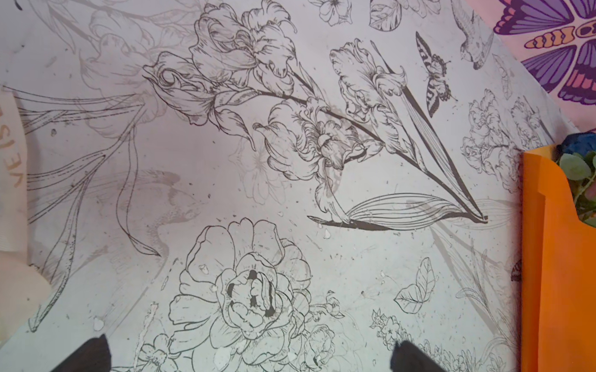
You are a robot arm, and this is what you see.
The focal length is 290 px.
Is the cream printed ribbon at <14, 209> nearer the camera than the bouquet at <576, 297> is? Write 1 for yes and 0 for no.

1

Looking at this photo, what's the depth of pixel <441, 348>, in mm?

Roughly 315 millimeters.

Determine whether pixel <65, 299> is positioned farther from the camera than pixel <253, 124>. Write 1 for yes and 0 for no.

0

